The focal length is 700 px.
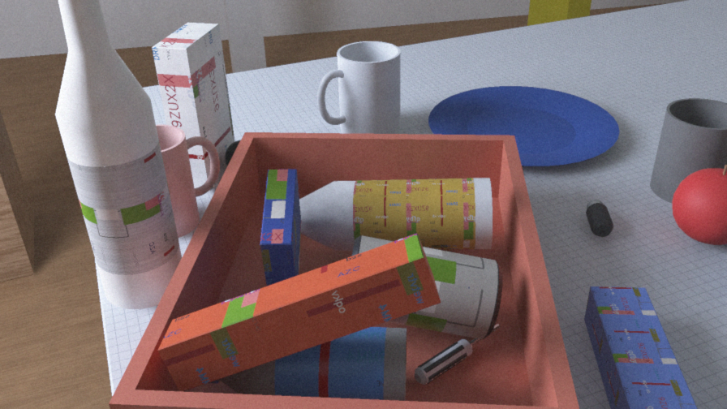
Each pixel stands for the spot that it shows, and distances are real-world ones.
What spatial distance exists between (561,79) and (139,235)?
0.73 meters

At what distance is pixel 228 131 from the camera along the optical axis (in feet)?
2.83

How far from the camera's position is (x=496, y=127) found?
0.95 m

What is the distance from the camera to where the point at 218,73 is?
0.82 m

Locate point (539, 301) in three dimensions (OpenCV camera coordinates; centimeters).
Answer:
(13.2, 7.3, 53.0)

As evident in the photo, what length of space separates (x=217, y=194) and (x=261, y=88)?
0.45m

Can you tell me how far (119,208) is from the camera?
0.59 m

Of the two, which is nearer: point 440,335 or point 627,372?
point 627,372

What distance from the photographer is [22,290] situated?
2129mm

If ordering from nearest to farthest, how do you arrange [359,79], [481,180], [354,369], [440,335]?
1. [354,369]
2. [440,335]
3. [481,180]
4. [359,79]

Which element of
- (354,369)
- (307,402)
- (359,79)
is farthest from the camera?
(359,79)

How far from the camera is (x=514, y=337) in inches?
23.65

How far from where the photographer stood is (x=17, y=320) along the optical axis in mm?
2012

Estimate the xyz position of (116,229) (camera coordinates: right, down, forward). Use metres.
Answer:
(-0.212, 0.021, 0.603)

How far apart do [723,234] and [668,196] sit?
0.360 ft

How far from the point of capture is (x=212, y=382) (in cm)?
53.1

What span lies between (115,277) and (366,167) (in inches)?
11.65

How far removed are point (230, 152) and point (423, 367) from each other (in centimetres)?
40.1

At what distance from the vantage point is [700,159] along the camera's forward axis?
2.439ft

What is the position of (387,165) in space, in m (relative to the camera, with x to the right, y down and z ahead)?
(0.027, -0.043, 0.787)

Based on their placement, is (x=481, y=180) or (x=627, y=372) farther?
(x=481, y=180)

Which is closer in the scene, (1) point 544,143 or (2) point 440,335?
(2) point 440,335

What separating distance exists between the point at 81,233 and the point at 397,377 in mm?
2130
